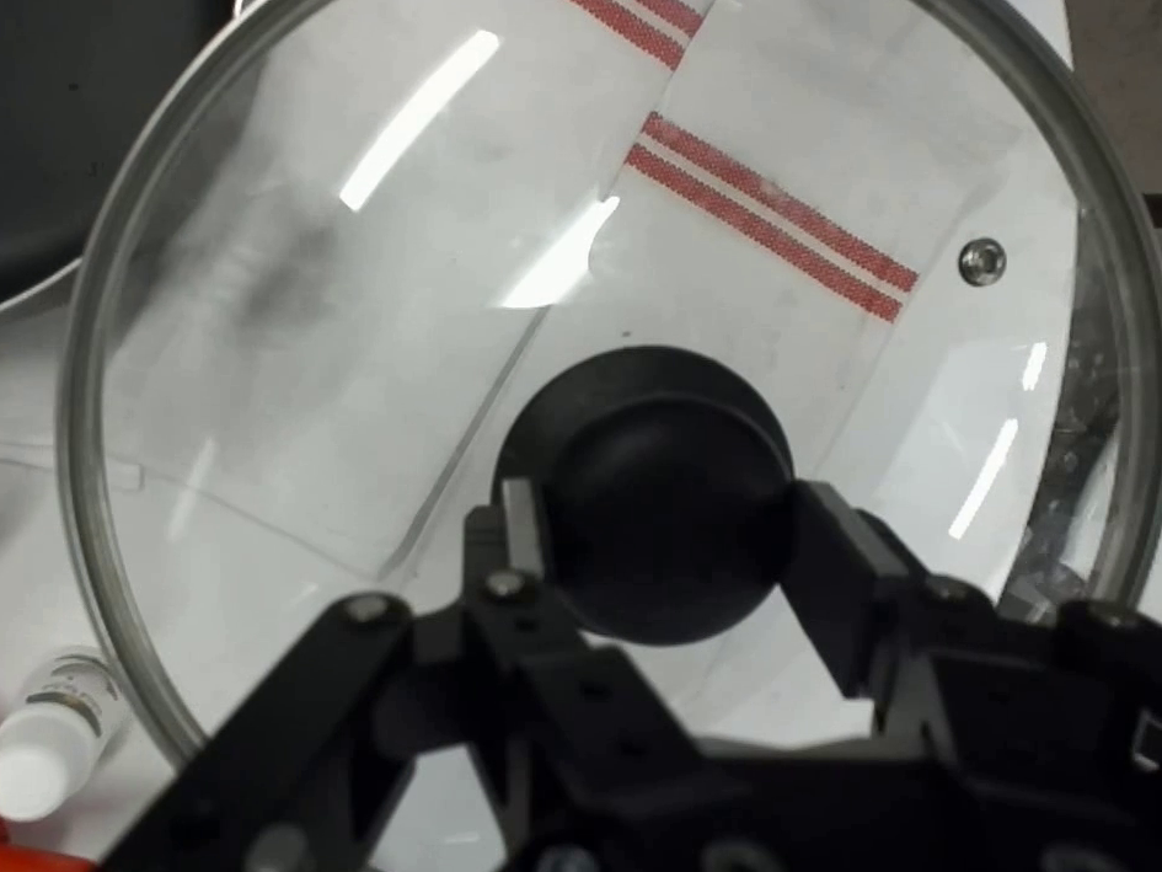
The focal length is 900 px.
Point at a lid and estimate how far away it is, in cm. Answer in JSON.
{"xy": [476, 191], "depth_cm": 36.8}
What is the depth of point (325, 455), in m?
0.38
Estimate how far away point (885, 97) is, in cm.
38.1
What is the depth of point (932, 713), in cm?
9.6
